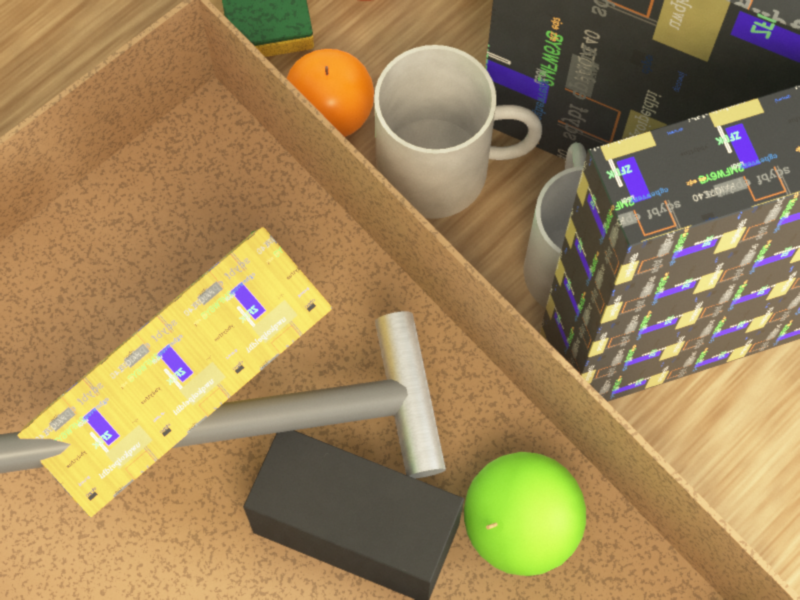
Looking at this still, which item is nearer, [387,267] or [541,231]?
[541,231]

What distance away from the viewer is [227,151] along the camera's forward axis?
1195 millimetres

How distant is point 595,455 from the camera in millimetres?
1088

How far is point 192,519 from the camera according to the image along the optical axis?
3.584 ft

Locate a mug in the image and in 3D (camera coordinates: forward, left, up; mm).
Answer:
(441, 117), at (1200, -32, 142)

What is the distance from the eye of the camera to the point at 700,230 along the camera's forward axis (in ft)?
2.760

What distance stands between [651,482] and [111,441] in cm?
35.5

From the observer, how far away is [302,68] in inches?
45.58

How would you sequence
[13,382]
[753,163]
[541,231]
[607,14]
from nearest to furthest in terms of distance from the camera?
1. [753,163]
2. [607,14]
3. [541,231]
4. [13,382]

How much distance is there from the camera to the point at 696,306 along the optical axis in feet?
3.198

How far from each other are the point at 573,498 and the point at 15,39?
579 millimetres

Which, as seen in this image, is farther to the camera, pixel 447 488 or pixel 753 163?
pixel 447 488

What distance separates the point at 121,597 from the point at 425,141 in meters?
0.412

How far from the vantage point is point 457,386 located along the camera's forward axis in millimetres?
1128

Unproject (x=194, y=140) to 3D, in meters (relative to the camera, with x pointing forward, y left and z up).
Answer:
(1.198, 0.159, 0.124)

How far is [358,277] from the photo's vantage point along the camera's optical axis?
115.8 centimetres

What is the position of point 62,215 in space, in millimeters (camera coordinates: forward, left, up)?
(1175, 257, 64)

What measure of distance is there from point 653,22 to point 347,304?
12.56 inches
